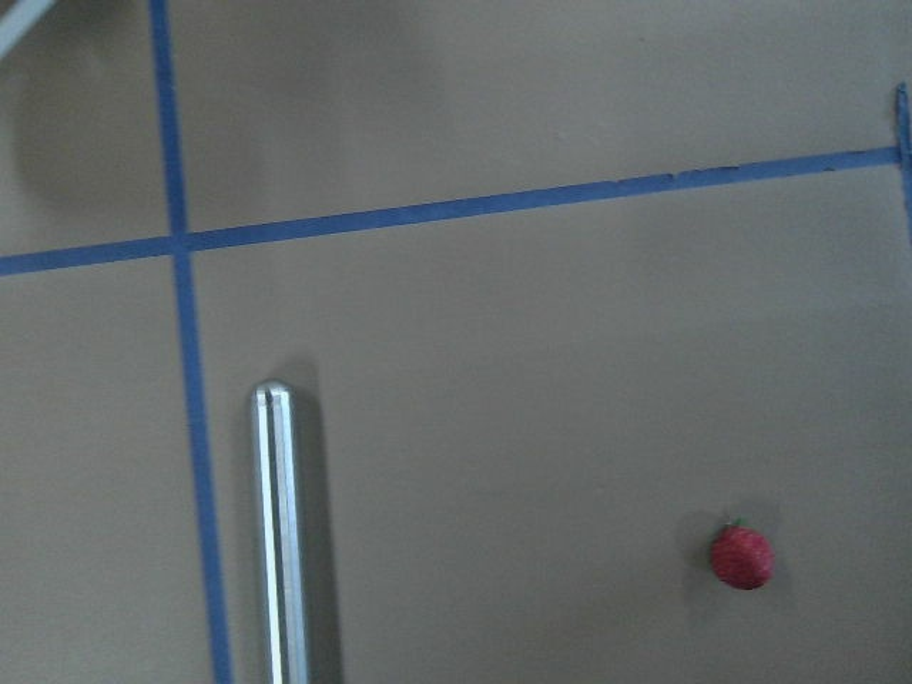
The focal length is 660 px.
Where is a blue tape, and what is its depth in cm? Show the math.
Location: (600, 191)
Edge pixels: (187, 242), (897, 154)
Size in pixels = √((897 - 187)² + (242 - 154)²) = 715 px
Actual size ≈ 39.1 cm
Distance = focal length × actual size / size in pixels = 660 × 39.1 / 715 = 36.1 cm
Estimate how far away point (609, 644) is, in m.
0.352
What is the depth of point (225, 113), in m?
0.351
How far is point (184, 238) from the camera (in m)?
0.348
